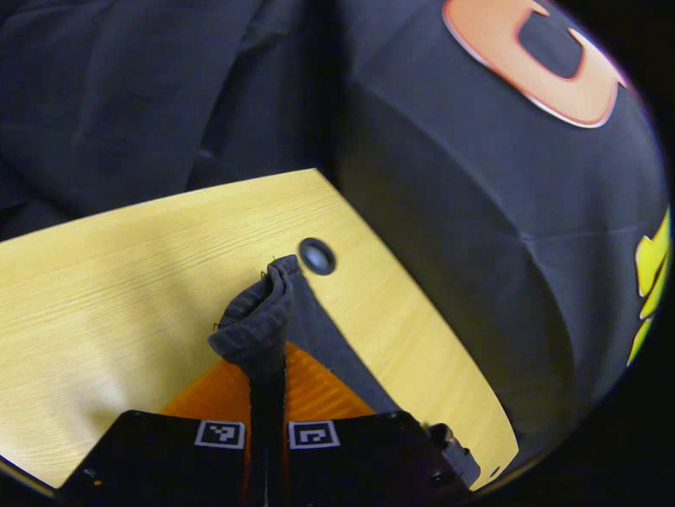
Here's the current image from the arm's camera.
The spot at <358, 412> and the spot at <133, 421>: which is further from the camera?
The spot at <358, 412>
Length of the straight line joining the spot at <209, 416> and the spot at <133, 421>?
1 in
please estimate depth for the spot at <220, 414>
3 in
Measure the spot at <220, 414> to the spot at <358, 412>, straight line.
2 in
